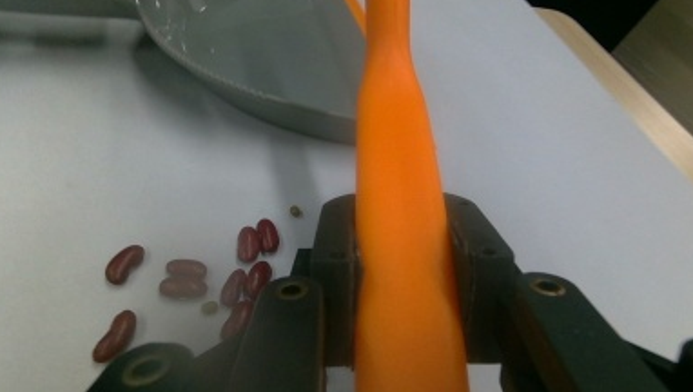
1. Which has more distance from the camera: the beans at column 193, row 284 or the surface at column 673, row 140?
The farther one is the surface at column 673, row 140.
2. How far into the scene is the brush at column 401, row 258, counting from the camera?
I'd say 8.0 cm.
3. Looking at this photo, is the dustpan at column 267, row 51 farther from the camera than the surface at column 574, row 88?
No.
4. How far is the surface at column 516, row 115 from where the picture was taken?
Approximately 26.7 cm.
